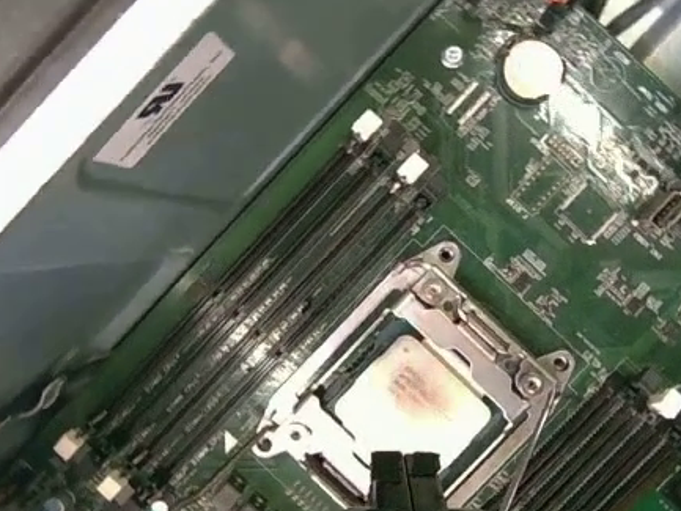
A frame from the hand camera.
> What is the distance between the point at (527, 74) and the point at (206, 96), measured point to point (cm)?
roughly 12.8 cm
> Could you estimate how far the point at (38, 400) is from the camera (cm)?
I'd say 20.8 cm.
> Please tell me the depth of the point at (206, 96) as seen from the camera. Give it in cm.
12.4 cm or so.
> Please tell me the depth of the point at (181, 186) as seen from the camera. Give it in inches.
Roughly 6.1 in from the viewpoint.
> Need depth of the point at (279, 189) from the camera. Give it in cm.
Close to 22.2 cm.
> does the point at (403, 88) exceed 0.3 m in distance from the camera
No
